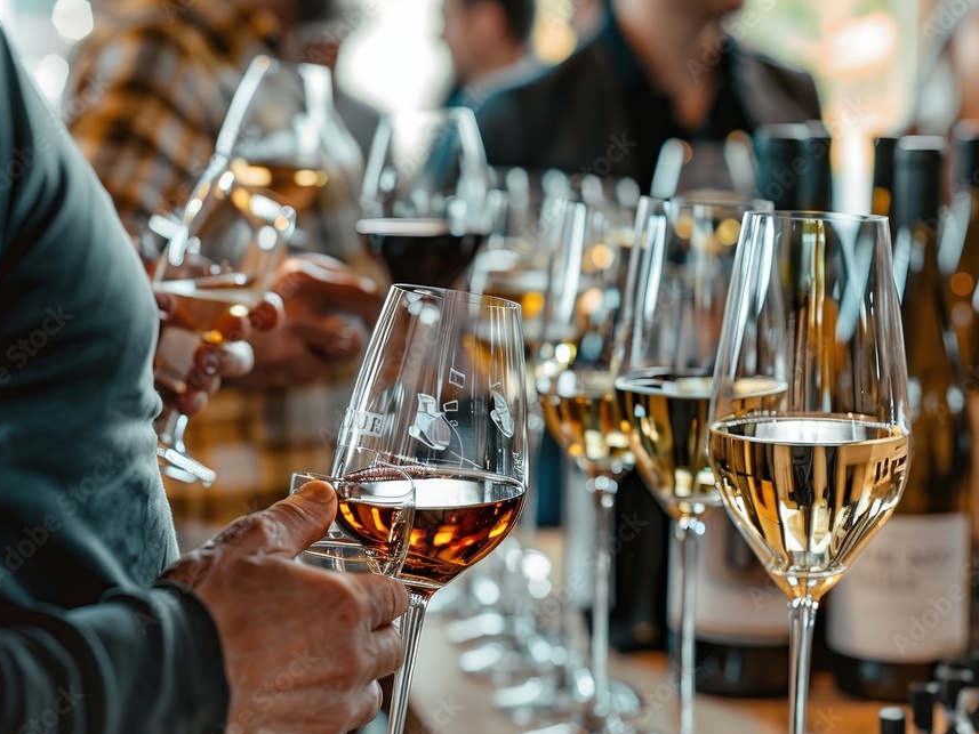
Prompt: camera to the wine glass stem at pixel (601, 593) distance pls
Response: Around 0.834 meters.

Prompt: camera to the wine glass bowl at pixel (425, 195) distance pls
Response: Around 0.998 meters.

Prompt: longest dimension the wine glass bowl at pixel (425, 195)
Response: It's about 0.095 meters long.

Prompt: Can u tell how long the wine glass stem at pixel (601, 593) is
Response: 0.111 meters end to end.

